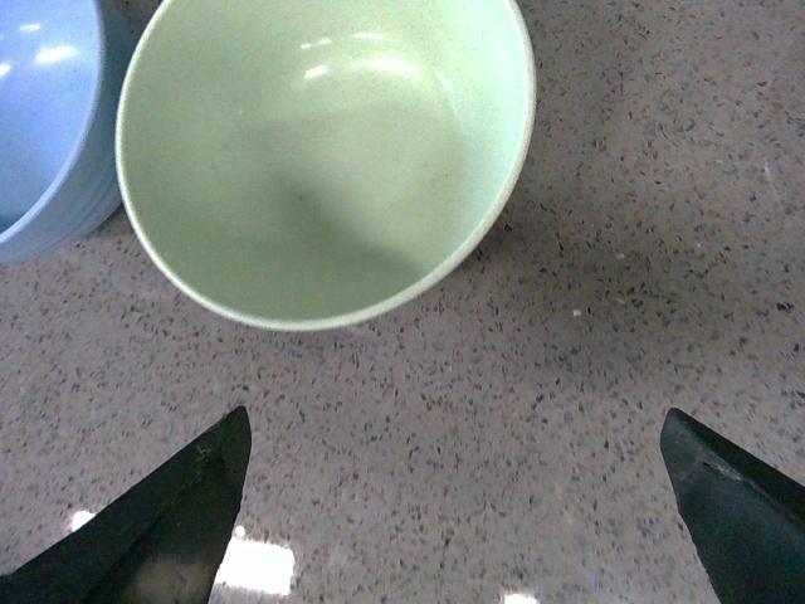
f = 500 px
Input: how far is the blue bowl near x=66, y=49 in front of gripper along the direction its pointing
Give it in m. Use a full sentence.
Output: For the fingertips to be even with the blue bowl near x=66, y=49, the arm must advance 0.199 m.
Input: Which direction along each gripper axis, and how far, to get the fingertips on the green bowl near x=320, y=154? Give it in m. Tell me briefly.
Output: It's 0.043 m left, 0.021 m up and 0.138 m forward.
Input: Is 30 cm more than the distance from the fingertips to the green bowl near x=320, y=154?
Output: yep
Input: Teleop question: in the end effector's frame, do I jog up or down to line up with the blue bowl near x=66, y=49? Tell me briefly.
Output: Go up.
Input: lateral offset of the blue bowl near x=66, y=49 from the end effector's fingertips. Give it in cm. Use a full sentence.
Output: The left/right displacement of the blue bowl near x=66, y=49 relative to the tool tip is 17.5 cm left.
